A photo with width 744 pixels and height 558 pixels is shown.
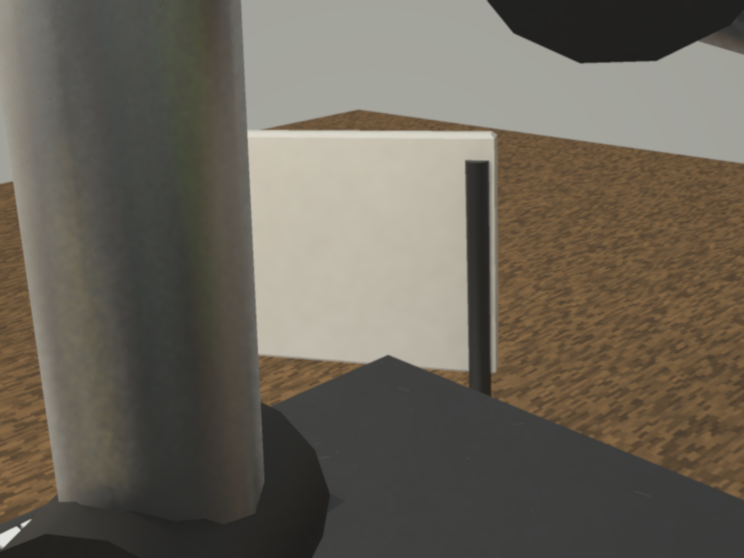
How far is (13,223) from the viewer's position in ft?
13.039

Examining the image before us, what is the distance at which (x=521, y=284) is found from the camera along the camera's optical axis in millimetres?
2972

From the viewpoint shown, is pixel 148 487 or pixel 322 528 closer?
pixel 148 487

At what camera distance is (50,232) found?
9.81 inches

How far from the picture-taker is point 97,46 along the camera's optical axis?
0.228m

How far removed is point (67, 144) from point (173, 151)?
0.027 m

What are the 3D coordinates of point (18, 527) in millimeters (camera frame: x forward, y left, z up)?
(601, 229, -161)

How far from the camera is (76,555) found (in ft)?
0.878

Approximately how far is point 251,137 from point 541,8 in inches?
36.08

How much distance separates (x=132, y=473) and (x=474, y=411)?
49.9 centimetres

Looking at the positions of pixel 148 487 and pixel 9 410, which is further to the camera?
pixel 9 410

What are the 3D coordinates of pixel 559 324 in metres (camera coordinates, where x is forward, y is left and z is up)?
(2.659, -0.539, -0.130)

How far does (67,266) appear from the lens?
0.251 metres

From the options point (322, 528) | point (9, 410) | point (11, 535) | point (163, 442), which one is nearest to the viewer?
point (163, 442)

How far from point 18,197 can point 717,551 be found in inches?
18.66

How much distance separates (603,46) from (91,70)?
132 millimetres

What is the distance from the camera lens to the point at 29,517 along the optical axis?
61.2 cm

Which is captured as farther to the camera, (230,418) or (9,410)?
(9,410)

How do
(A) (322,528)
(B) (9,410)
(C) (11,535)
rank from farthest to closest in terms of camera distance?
(B) (9,410), (C) (11,535), (A) (322,528)

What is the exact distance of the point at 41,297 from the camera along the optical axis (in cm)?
26.2

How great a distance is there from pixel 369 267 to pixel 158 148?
913 millimetres

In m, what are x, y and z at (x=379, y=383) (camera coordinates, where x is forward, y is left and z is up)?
(0.800, -0.006, -0.090)

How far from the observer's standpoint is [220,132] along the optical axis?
0.253m
